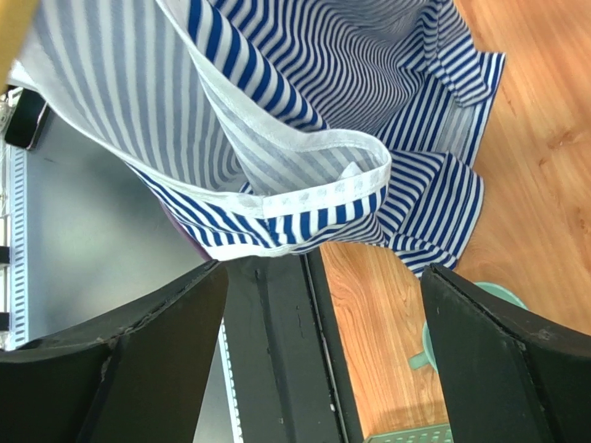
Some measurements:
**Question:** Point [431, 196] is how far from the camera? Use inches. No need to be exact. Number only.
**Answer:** 16

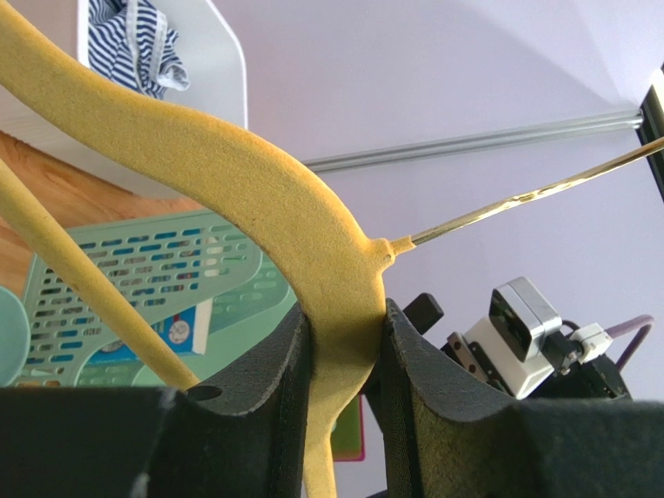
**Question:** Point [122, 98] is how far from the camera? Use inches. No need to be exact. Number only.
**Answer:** 4

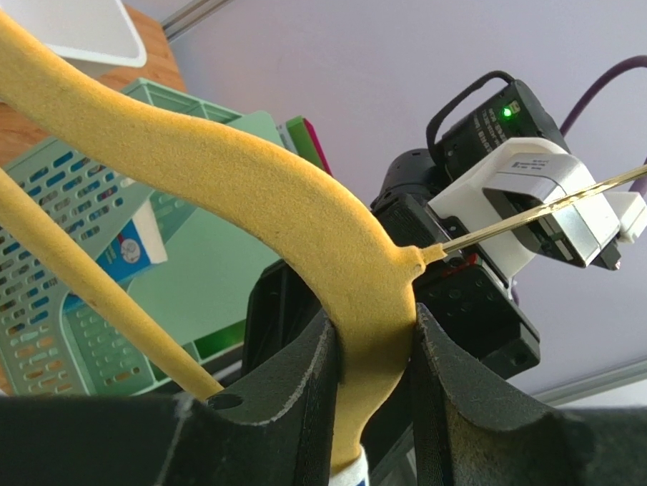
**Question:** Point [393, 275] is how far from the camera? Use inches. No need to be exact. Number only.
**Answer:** 5

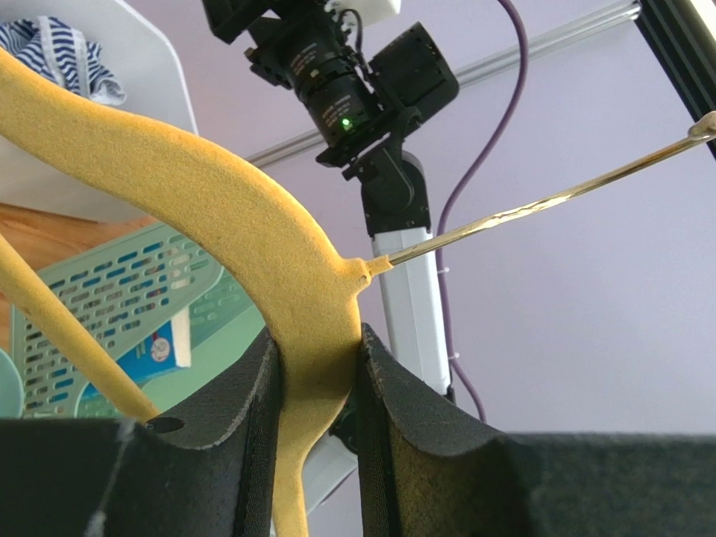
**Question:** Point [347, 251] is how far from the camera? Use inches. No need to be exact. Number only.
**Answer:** 42

